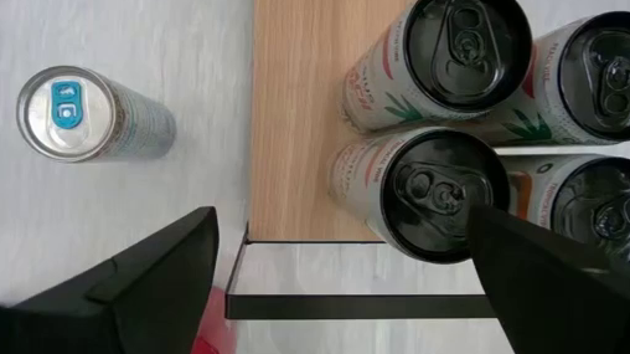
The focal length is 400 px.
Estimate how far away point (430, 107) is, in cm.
16.5
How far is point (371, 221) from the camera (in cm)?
17.6
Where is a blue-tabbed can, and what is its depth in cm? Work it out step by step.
Pixel: (77, 117)
Opposite edges: (95, 72), (95, 159)
Size in the image = 159 − 72 = 87 px
True size ≈ 4.7 cm
Distance from the camera = focal length × true size ÷ size in the image = 400 × 4.7 ÷ 87 = 21.6 cm
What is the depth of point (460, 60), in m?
0.161
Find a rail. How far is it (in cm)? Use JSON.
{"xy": [356, 306], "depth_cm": 17.7}
